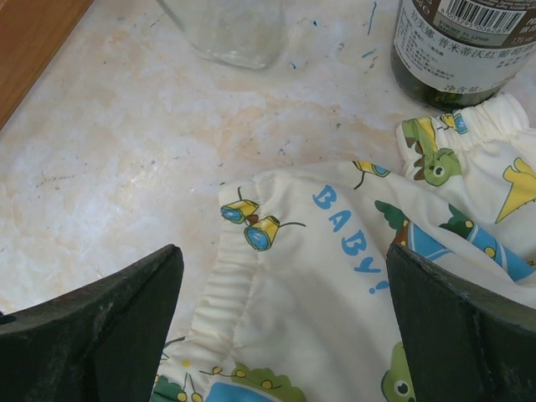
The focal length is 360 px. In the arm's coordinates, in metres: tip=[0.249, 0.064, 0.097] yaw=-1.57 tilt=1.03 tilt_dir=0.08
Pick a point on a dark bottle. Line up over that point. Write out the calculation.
Dark bottle: pixel (465, 41)
Going straight down, the gripper lands at: (299, 255)
Offset right in the image ≈ 0.076 m
Offset up in the image ≈ 0.088 m
Image right, in the arm's axes = (cos(yaw), sin(yaw)) = (cos(-1.57), sin(-1.57)) = (0.001, -1.000)
Image up, in the arm's axes = (-sin(yaw), cos(yaw)) = (1.000, 0.001)
Move = offset right × image right + offset up × image up = 0.076 × (0.001, -1.000) + 0.088 × (1.000, 0.001) = (0.088, -0.076) m
Goal = tip + move = (0.249, 0.064) + (0.088, -0.076) = (0.337, -0.012) m
Length of the move = √(0.088² + (-0.076)²) = 0.116 m
Lined up already (within 0.02 m)? 0.116 ≥ 0.02, so no
